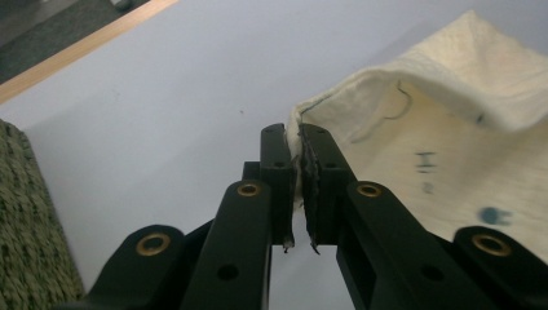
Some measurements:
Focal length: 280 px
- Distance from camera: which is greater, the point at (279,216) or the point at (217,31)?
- That would be the point at (217,31).
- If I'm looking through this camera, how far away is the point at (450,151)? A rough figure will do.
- 6 inches, roughly.
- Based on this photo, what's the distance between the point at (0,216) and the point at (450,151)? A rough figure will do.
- roughly 10 inches
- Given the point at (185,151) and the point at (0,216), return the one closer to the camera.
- Should be the point at (0,216).
